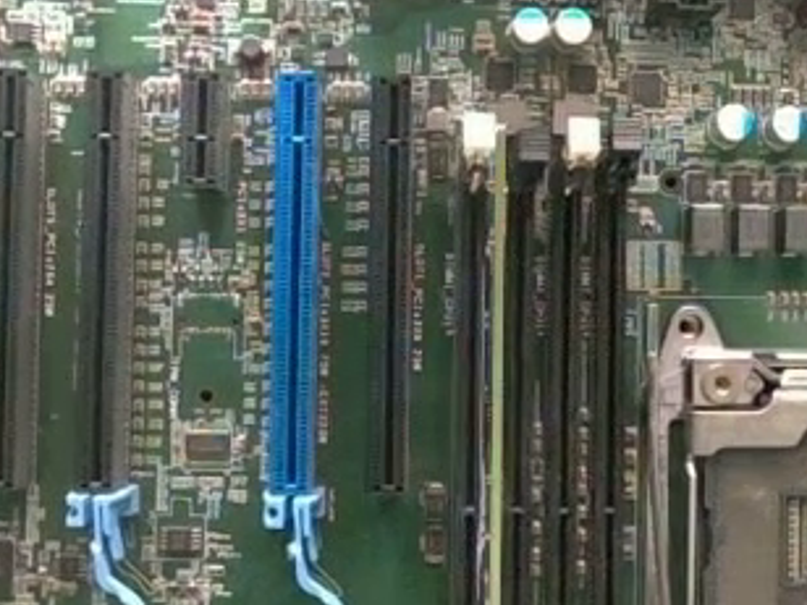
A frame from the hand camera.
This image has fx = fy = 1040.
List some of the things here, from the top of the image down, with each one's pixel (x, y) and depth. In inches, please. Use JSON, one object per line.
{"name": "black RAM slot", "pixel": [391, 124], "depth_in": 9.0}
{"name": "black RAM slot", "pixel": [205, 142], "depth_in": 8.8}
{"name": "black PCI slot", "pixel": [111, 155], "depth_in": 8.9}

